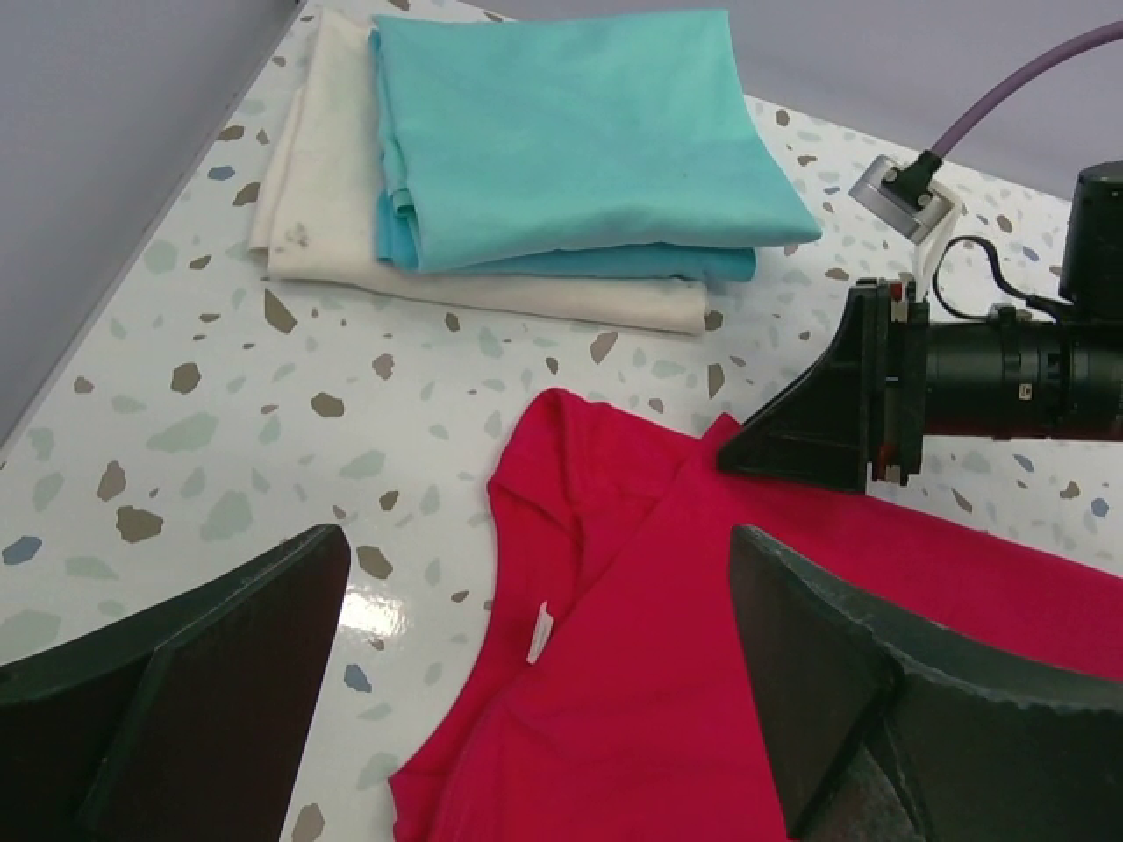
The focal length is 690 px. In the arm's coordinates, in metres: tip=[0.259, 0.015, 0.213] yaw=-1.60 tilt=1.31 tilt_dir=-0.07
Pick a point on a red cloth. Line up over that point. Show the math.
Red cloth: pixel (625, 737)
Going straight down, the gripper lands at: (476, 663)
Gap right in the picture ~ 0.072 m
Gap up in the picture ~ -0.032 m
Picture right, in the arm's axes = (cos(yaw), sin(yaw)) = (cos(-1.60), sin(-1.60)) = (-0.029, -1.000)
Picture up, in the arm's axes = (-sin(yaw), cos(yaw)) = (1.000, -0.029)
Move = gap right * picture right + gap up * picture up = 0.072 * (-0.029, -1.000) + (-0.032) * (1.000, -0.029) = (-0.034, -0.071) m
Target = tip + move = (0.259, 0.015) + (-0.034, -0.071) = (0.225, -0.056) m
Distance to move = sqrt((-0.034)**2 + (-0.071)**2) = 0.079 m
Lined up before the move (within 0.02 m)? 0.079 >= 0.02, so no
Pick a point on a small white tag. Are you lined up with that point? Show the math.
Small white tag: pixel (544, 627)
Going straight down, the gripper lands at: (476, 663)
Gap right in the picture ~ 0.032 m
Gap up in the picture ~ 0.017 m
Picture right, in the arm's axes = (cos(yaw), sin(yaw)) = (cos(-1.60), sin(-1.60)) = (-0.029, -1.000)
Picture up, in the arm's axes = (-sin(yaw), cos(yaw)) = (1.000, -0.029)
Move = gap right * picture right + gap up * picture up = 0.032 * (-0.029, -1.000) + 0.017 * (1.000, -0.029) = (0.016, -0.032) m
Target = tip + move = (0.259, 0.015) + (0.016, -0.032) = (0.275, -0.017) m
Distance to move = sqrt(0.016**2 + (-0.032)**2) = 0.036 m
Lined up (within 0.02 m)? 0.036 >= 0.02, so no
